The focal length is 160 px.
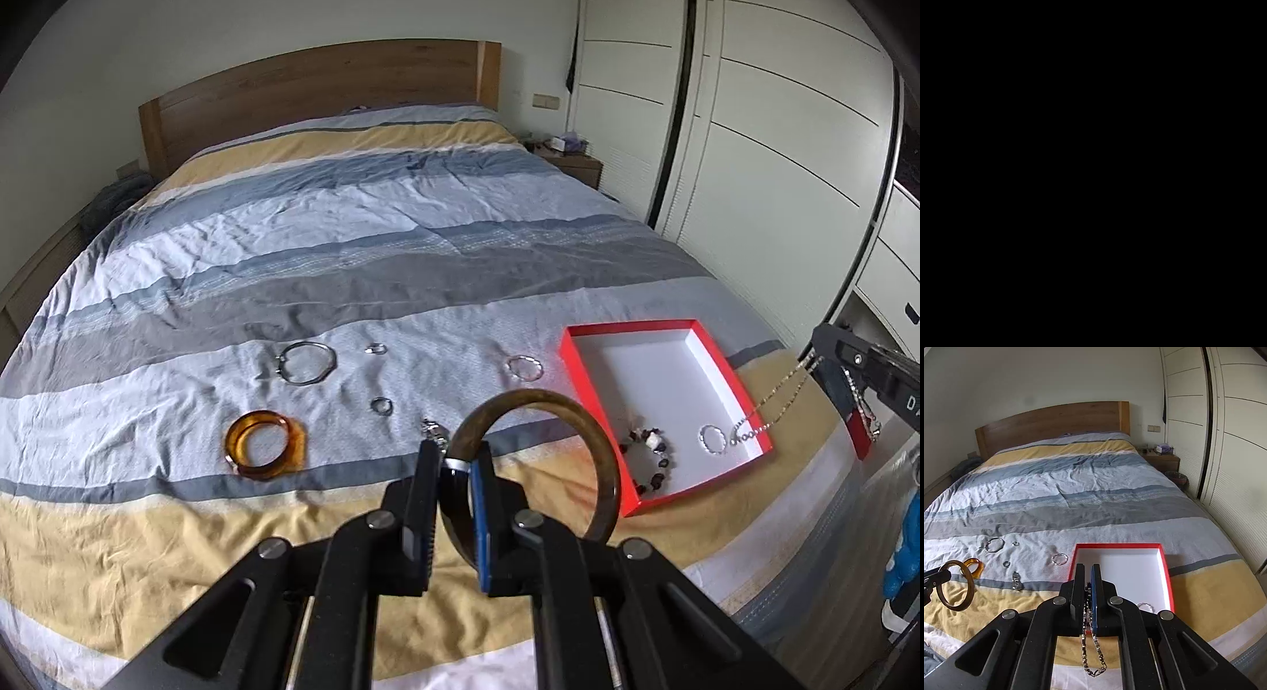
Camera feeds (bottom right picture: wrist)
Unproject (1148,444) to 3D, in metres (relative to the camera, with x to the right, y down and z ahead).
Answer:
(0.674, -0.933, 1.816)

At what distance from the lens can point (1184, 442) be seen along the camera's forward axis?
139.6cm

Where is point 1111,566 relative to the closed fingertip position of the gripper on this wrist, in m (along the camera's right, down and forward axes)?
(0.042, 0.069, 0.242)

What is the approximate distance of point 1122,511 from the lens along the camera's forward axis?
542 millimetres

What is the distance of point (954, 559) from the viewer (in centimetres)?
38.2

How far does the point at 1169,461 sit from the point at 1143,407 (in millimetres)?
736

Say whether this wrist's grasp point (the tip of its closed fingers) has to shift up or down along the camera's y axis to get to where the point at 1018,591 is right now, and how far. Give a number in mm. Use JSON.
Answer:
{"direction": "down", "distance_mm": 125}

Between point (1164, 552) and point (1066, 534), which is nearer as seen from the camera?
point (1164, 552)

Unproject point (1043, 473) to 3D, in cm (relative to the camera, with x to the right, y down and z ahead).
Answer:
(-31.7, -28.1, 94.5)

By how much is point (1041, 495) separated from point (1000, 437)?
4.878 ft

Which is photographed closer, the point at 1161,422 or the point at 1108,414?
the point at 1108,414

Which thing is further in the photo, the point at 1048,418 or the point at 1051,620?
the point at 1048,418

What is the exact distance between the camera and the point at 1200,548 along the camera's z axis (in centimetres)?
38.5

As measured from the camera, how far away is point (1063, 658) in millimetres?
201

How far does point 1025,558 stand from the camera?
40.2cm

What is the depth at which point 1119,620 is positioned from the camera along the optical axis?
67 millimetres

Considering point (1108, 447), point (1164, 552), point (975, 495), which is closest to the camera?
point (1164, 552)

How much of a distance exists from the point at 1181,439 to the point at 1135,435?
569 millimetres

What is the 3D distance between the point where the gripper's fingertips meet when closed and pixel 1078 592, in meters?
0.042

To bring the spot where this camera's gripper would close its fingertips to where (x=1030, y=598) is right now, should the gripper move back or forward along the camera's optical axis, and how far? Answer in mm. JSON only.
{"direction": "forward", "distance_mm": 178}

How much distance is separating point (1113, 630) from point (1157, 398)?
219.2 centimetres

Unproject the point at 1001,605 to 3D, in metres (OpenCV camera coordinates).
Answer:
(-0.213, 0.196, 0.286)

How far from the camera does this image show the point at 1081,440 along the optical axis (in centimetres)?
141.2

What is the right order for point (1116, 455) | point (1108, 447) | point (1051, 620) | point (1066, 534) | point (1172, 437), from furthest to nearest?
1. point (1172, 437)
2. point (1108, 447)
3. point (1116, 455)
4. point (1066, 534)
5. point (1051, 620)

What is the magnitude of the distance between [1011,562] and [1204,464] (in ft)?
5.151

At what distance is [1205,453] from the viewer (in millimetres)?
1112

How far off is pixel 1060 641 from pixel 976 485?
1.193 metres
